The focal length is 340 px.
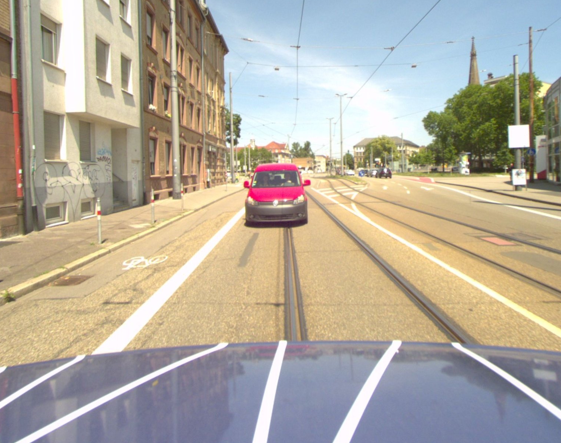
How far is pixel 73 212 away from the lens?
1075cm

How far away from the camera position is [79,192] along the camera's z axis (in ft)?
36.0

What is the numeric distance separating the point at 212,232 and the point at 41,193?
477 centimetres

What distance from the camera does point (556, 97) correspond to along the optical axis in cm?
2204

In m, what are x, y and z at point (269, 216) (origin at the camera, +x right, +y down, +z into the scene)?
(-0.30, -0.16, 8.91)

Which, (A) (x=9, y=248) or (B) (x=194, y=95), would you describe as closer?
(A) (x=9, y=248)

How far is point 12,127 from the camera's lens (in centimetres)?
800

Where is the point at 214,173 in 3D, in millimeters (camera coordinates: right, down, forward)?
(-6324, -4610, 31504)

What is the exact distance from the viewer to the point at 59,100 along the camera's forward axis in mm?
9706

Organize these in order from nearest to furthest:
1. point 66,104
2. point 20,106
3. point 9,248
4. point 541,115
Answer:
1. point 9,248
2. point 20,106
3. point 66,104
4. point 541,115

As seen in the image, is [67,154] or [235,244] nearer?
[235,244]

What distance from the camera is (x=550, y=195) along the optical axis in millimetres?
17167

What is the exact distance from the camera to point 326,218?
11.7 m

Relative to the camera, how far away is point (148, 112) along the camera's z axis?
1593 cm

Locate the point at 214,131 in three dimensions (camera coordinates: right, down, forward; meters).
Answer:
(-6.51, -8.79, 31.82)

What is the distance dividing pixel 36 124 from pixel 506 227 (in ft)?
42.4

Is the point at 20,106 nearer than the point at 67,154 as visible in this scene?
Yes

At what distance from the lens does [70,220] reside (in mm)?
10624

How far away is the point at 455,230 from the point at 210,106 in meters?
25.4

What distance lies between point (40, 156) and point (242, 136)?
4039 cm

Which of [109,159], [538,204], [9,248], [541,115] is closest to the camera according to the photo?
[9,248]

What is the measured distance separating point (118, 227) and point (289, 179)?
5615mm

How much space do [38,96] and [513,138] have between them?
73.1ft
